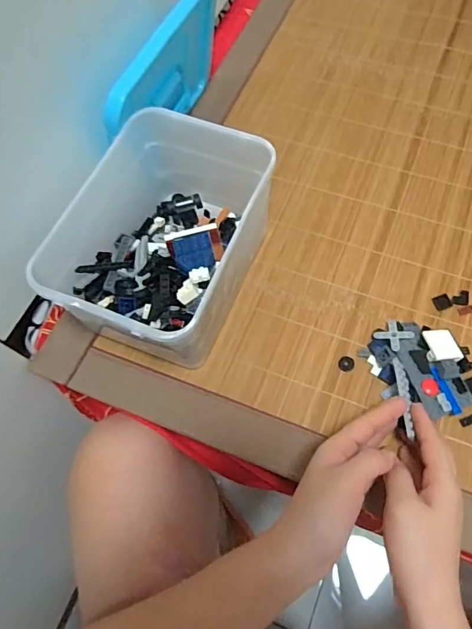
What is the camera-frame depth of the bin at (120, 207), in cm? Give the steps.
Opposite edges: (208, 121), (108, 337)
Actual span across the line of sight ≈ 23.4 cm
Apparent span = sqrt((208 - 108)^2 + (337 - 121)^2) = 238 px
Focal length ≈ 460 px
Depth = focal length * actual span / apparent span = 460 * 23.4 / 238 = 45.2 cm
